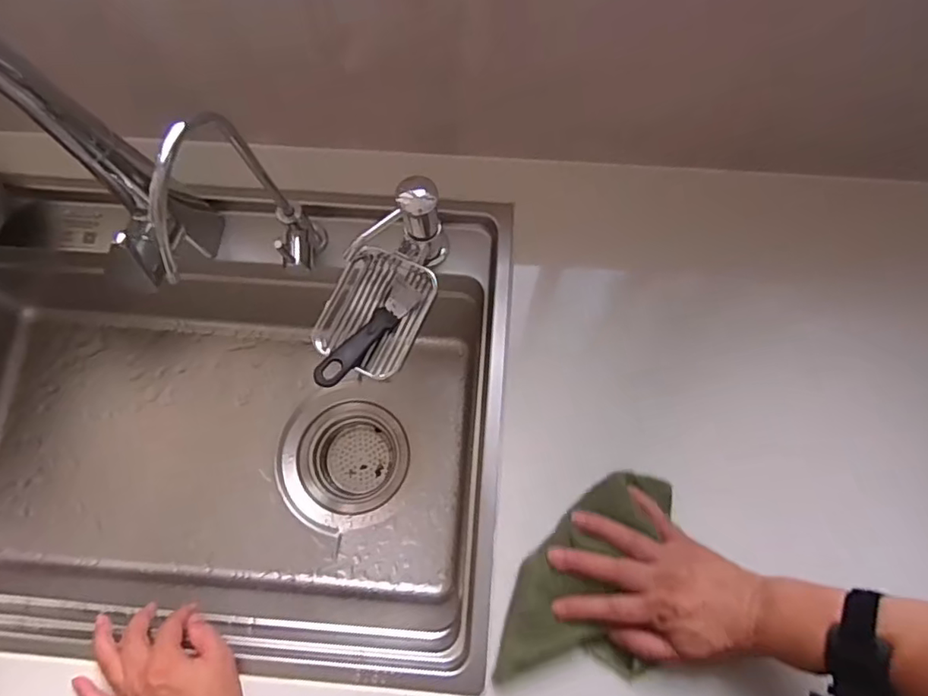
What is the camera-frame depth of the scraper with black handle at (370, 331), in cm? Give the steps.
Opposite edges: (411, 286), (320, 386)
Actual size across the line of sight ≈ 12.7 cm
Size in the image = √((411 - 320)² + (386 - 286)²) = 135 px
Focal length ≈ 590 px
Distance = focal length · actual size / size in the image = 590 · 12.7 / 135 = 55.5 cm
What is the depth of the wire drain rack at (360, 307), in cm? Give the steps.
Opposite edges: (405, 256), (345, 373)
Actual size across the line of sight ≈ 12.7 cm
Size in the image = √((405 - 345)² + (373 - 256)²) = 131 px
Distance = focal length · actual size / size in the image = 590 · 12.7 / 131 = 57.2 cm
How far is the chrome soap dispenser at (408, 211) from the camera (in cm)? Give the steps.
Opposite edges: (345, 251), (448, 251)
Actual size across the line of sight ≈ 10.1 cm
Size in the image = 448 - 345 = 103 px
Distance = focal length · actual size / size in the image = 590 · 10.1 / 103 = 57.9 cm
